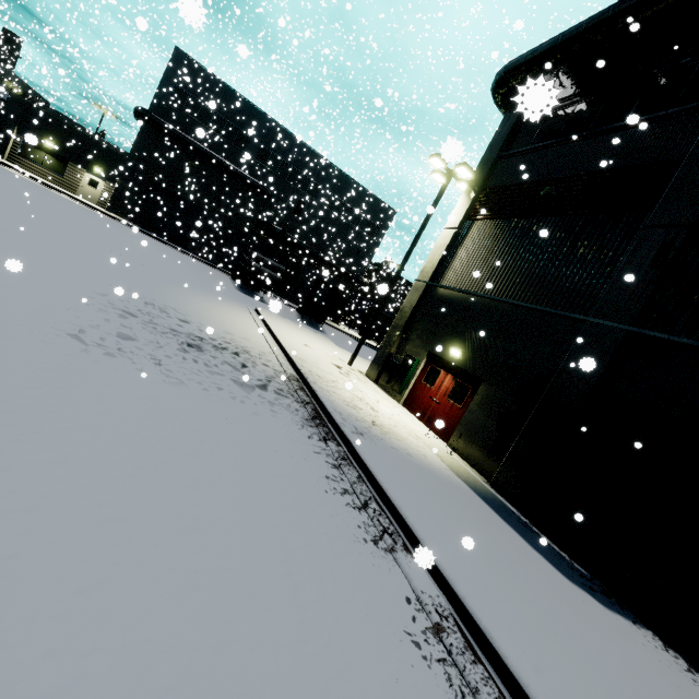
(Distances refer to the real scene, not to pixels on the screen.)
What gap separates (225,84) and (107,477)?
3852 centimetres

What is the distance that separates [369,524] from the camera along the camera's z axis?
199 inches

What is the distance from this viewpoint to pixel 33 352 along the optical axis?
4.91 m

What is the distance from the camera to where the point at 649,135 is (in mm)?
9406

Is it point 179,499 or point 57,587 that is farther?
point 179,499

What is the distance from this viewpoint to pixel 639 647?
508 centimetres

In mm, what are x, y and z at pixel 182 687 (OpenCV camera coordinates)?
(-1056, 2142, 2215)

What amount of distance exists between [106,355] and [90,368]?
0.72 metres

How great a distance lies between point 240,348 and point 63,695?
915cm

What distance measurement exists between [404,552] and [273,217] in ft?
120

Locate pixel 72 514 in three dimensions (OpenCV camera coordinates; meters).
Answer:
(-2.32, 1.39, 2.93)

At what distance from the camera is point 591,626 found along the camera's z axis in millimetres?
4930

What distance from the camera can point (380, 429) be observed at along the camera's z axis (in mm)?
8984

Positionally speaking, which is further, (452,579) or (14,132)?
(14,132)

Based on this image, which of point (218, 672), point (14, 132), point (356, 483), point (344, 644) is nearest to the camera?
point (218, 672)

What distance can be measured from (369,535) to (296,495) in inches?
44.9

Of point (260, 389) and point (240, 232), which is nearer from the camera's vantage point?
point (260, 389)

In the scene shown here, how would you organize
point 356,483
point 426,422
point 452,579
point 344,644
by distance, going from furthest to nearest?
1. point 426,422
2. point 356,483
3. point 452,579
4. point 344,644

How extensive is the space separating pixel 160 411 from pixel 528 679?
5.30 metres

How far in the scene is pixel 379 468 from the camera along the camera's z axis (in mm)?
6426

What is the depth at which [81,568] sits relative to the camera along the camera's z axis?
256 centimetres

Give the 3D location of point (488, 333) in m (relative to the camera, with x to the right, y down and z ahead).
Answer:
(4.52, -0.51, 11.35)

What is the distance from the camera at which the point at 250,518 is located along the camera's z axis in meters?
3.95
